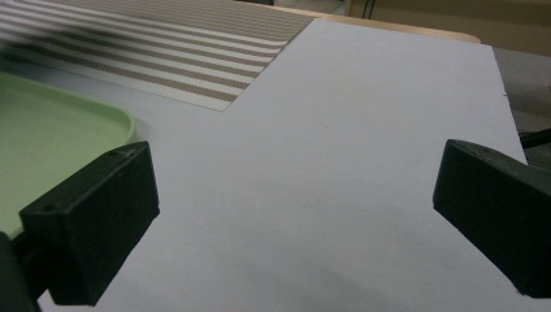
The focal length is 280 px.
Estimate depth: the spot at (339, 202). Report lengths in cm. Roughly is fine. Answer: around 16 centimetres
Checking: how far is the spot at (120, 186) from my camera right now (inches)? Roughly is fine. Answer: around 3 inches
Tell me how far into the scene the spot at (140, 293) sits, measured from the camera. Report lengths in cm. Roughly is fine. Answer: around 12 centimetres
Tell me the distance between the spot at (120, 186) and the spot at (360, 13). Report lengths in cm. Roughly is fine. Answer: around 156 centimetres
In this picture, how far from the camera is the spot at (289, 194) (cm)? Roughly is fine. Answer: around 17 centimetres
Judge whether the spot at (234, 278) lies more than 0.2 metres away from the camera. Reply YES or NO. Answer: NO
